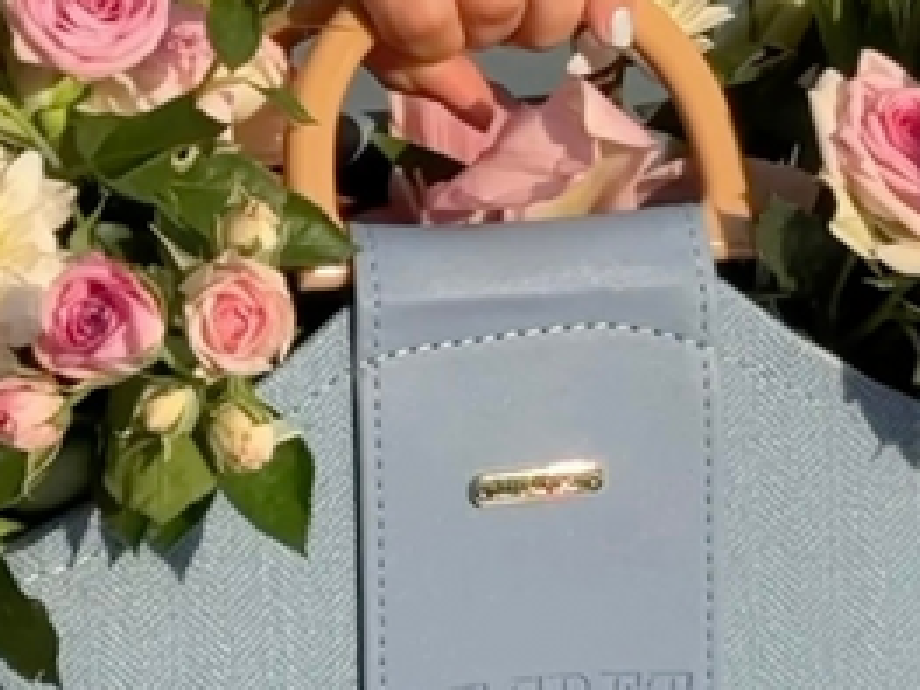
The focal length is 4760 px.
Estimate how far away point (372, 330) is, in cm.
116.3
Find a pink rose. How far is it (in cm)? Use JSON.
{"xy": [536, 159], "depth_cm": 122.6}
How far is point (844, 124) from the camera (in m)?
1.175
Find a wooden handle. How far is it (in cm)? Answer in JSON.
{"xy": [652, 54], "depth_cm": 119.3}
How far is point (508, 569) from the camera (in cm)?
118.7
